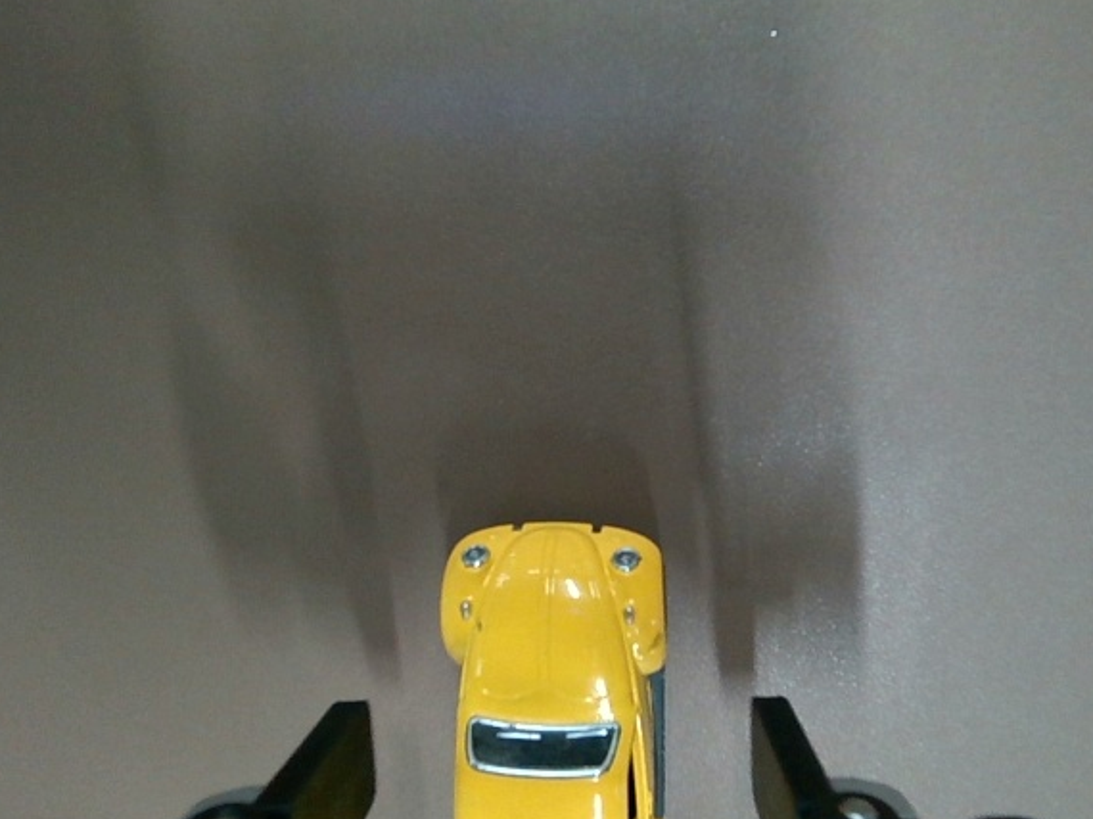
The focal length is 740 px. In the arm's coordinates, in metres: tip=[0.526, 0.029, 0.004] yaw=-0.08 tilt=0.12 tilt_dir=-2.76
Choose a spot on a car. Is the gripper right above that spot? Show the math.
Car: pixel (551, 748)
Spot straight below the gripper: (563, 716)
Error right in the image ≈ 0.004 m
Error up in the image ≈ 0.013 m, ignoring height (the point only appears below the landing spot because of the viewpoint)
Image right, in the arm's axes = (cos(yaw), sin(yaw)) = (cos(-0.08), sin(-0.08)) = (0.997, -0.080)
Image up, in the arm's axes = (-sin(yaw), cos(yaw)) = (0.080, 0.997)
Move = error right × image right + error up × image up = 0.004 × (0.997, -0.080) + 0.013 × (0.080, 0.997) = (0.005, 0.013) m
New position = tip + move = (0.526, 0.029) + (0.005, 0.013) = (0.531, 0.042) m
Distance to move = √(0.005² + 0.013²) = 0.014 m
Lined up (within 0.02 m)? 0.014 < 0.02, so yes
